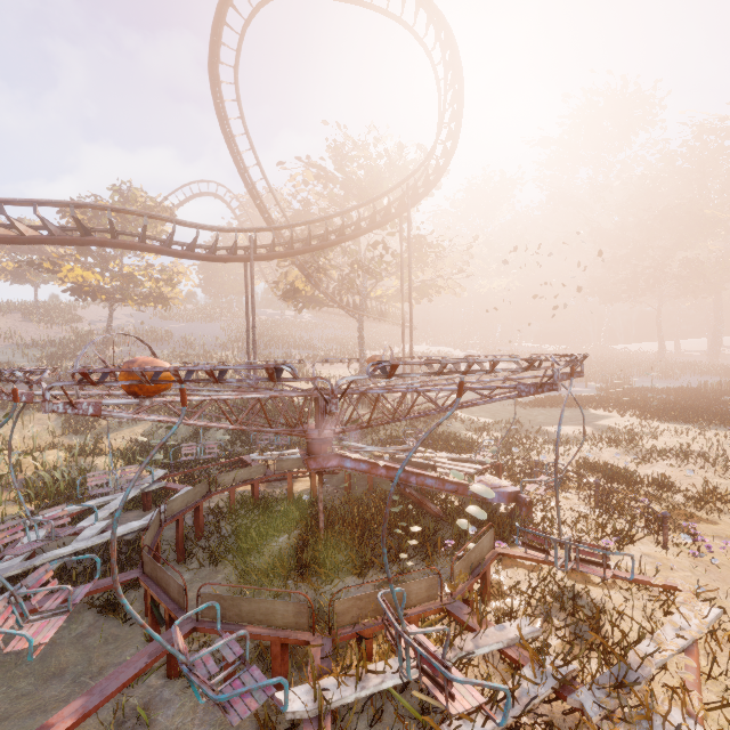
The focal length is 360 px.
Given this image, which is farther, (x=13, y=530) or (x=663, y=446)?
(x=663, y=446)

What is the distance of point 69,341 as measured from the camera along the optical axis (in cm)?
3834

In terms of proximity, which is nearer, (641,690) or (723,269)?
(641,690)

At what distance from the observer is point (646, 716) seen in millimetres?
3273

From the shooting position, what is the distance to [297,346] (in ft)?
162

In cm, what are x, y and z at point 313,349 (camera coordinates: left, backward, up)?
(690, -4853, 205)

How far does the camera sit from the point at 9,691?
203 inches

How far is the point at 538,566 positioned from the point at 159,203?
3642 centimetres

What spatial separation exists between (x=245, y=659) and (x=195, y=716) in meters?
2.34

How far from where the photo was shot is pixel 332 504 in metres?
9.81

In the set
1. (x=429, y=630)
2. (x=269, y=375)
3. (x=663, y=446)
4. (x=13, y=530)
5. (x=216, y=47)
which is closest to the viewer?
(x=269, y=375)

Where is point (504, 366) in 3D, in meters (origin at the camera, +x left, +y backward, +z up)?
(-17.14, -44.78, -0.21)

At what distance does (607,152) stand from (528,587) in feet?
224

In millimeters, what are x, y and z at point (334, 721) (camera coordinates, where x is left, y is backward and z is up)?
(338, -4078, -3983)

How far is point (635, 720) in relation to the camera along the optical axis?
10.7 ft

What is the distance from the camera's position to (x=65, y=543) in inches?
337

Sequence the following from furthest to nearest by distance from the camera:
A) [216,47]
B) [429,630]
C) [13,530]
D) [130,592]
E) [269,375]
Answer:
[216,47]
[130,592]
[13,530]
[429,630]
[269,375]

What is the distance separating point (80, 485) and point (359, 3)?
84.6 feet

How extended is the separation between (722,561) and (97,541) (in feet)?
38.5

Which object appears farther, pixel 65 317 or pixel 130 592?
pixel 65 317

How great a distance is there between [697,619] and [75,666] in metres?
8.78

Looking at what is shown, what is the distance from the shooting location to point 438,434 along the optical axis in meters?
16.3

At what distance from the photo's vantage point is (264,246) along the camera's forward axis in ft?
59.2
